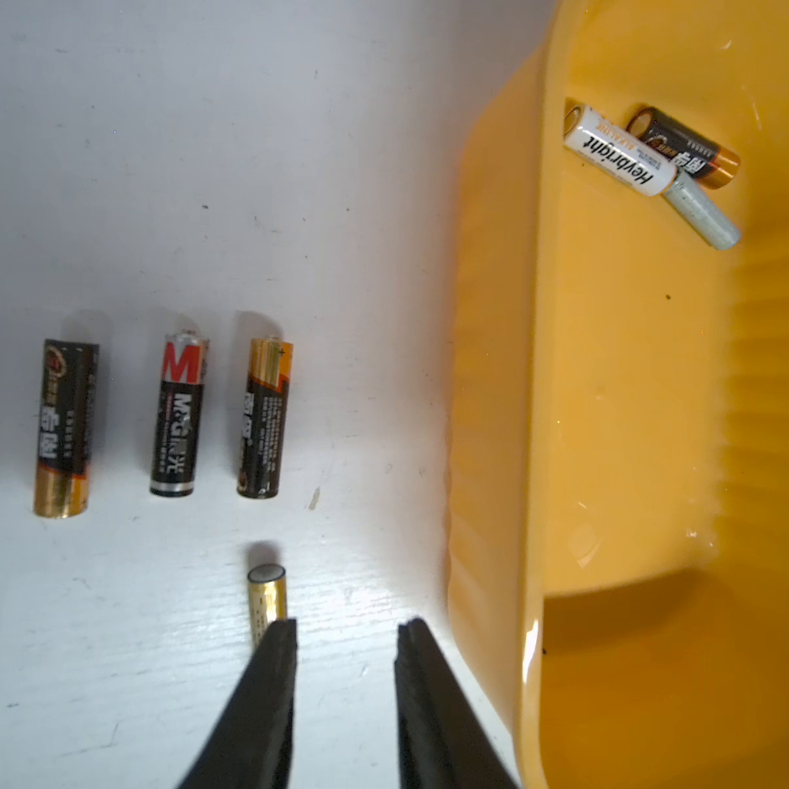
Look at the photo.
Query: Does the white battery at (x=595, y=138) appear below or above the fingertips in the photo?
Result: Above
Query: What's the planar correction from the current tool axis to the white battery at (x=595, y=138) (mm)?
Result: Right by 93 mm; up by 91 mm
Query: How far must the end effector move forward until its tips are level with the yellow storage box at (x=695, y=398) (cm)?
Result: Around 11.6 cm
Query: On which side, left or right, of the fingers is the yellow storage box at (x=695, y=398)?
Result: Right
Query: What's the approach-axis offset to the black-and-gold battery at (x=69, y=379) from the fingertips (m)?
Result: Around 0.052 m
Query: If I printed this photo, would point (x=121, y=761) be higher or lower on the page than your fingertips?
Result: Lower
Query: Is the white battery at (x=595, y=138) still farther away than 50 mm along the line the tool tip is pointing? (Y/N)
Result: Y
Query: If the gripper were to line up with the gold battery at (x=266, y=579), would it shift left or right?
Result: Left
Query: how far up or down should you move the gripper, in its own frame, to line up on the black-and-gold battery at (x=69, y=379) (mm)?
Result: Up by 32 mm
